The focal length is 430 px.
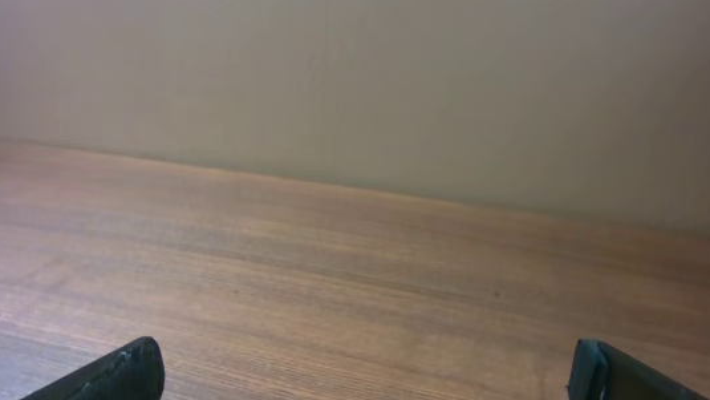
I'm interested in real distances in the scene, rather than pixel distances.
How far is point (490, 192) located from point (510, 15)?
237 millimetres

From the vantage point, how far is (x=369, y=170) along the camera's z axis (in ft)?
2.139

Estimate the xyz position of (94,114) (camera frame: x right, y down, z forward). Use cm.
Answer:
(-43.5, -14.2, 73.8)

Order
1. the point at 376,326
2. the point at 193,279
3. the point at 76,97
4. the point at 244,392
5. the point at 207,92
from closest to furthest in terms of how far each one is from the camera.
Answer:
the point at 244,392 → the point at 376,326 → the point at 193,279 → the point at 207,92 → the point at 76,97

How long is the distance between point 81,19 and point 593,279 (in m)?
0.796

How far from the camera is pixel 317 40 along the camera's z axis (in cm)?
59.2

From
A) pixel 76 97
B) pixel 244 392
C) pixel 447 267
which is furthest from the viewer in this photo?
pixel 76 97

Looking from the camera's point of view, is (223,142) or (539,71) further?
(223,142)

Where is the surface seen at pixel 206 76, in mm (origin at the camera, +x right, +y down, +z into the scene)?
(-223, -186, 658)

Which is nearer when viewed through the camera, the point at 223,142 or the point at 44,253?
the point at 44,253

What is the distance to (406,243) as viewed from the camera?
0.511 meters

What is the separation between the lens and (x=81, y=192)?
1.996 feet

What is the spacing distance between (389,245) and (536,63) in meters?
0.296

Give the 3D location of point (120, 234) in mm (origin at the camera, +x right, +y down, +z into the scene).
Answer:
(-271, 40, 508)

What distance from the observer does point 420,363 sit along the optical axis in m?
0.342

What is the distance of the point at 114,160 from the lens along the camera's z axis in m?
0.724

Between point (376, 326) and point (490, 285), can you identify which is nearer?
point (376, 326)

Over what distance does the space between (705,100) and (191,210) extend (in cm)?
65.7

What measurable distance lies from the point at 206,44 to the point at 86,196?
0.883 ft

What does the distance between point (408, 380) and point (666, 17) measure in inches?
19.58

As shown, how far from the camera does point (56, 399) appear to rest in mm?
67

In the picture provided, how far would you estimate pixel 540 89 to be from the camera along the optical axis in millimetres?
544

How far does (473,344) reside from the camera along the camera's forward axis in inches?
14.24
